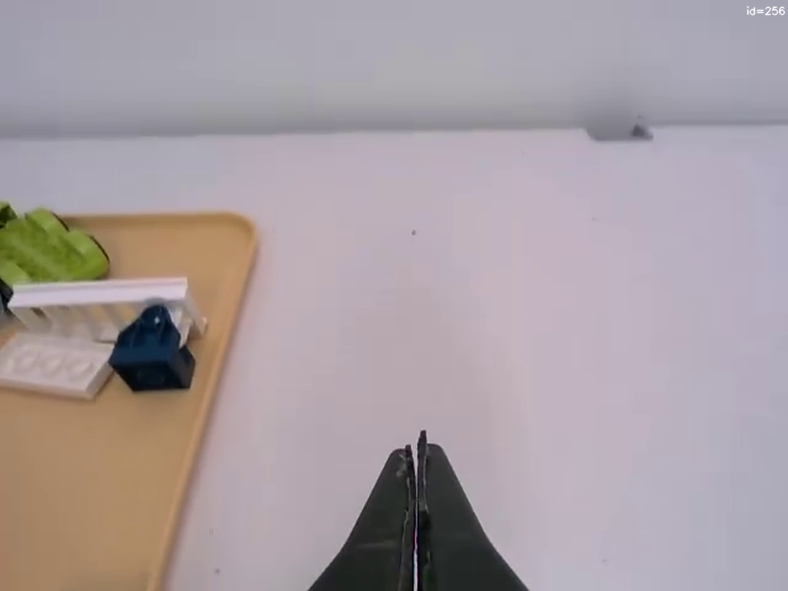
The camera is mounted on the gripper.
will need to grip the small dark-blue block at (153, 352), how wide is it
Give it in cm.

Around 3.5 cm, I'd say.

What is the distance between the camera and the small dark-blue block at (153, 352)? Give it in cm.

The camera is 25.0 cm from the small dark-blue block at (153, 352).

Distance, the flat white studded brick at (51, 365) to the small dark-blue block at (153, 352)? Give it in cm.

My estimate is 7.1 cm.

